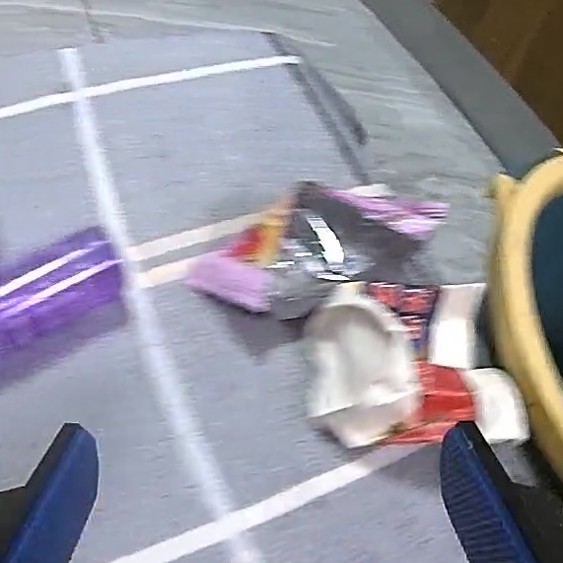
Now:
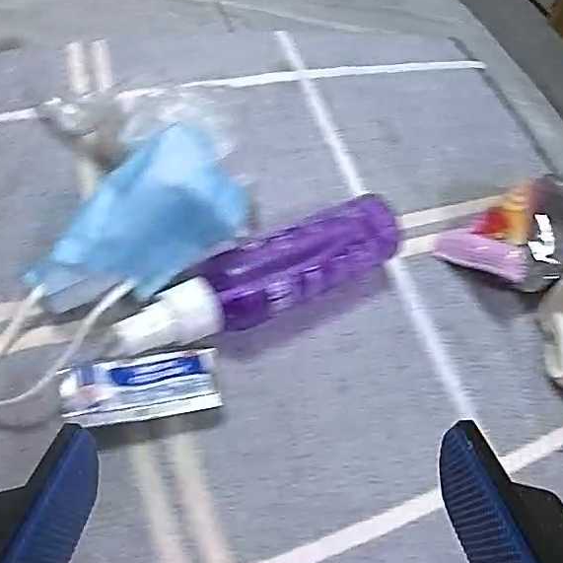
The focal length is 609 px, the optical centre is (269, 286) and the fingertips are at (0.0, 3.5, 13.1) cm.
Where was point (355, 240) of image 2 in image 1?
[64, 279]
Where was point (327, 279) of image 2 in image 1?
[39, 322]
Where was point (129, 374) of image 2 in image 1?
out of view
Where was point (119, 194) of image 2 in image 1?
out of view
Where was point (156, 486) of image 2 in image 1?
out of view
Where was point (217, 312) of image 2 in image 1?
out of view
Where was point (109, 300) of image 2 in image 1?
out of view
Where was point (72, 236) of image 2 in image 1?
out of view
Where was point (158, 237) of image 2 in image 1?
out of view
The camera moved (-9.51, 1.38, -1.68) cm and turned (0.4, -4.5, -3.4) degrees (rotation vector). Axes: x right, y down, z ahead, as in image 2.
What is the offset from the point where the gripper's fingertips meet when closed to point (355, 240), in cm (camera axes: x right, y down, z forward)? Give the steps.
Match in image 1: (64, 279)
Lens distortion: small
Without the rotation = (64, 279) rotated by (-0.4, 4.5, 3.4) degrees = (117, 273)
Shift in x = 117 - 355 = -238 px
Pixels from centre = 117 - 269 = -152 px
Depth = (focal length · move right - pixels from centre · move ahead) / shift = (609 · (-9.51) - (-152) · (-1.68)) / (-238) = (-5791.59 - 255.36) / (-238) = -6046.95 / (-238) = 25.4 cm
Right of the camera = (x - centre x) · depth / focal length = (355 - 269) · 25.4 / 609 = 3.6 cm
Down from the camera = (y - centre y) · depth / focal length = (240 - 286) · 25.4 / 609 = -1.9 cm
From the fingertips = (right, down, depth) - fingertips = (3.6, -1.9, 25.4) - (0.0, 3.5, 13.1) = (3.6, -5.4, 12.3) cm
Between the fingers? no
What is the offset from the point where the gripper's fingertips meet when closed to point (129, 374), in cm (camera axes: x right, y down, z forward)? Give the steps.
Match in image 1: out of view, so can't triangulate
Estimated depth ≈ 21.5 cm
Right of the camera ≈ -5.1 cm
Down from the camera ≈ 3.2 cm
From the fingertips = (right, down, depth) - fingertips = (-5.1, 3.2, 21.5) - (0.0, 3.5, 13.1) = (-5.1, -0.3, 8.4) cm
Between the fingers? no
